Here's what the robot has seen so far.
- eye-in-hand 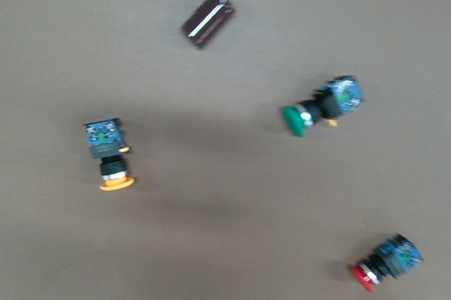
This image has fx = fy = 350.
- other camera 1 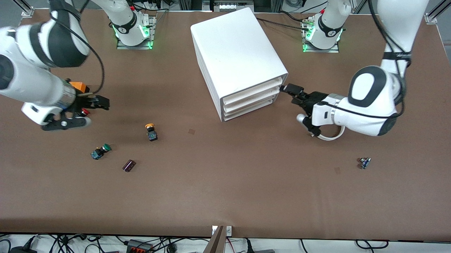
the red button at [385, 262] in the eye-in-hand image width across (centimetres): 4.2
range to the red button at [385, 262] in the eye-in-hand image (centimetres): 43.8
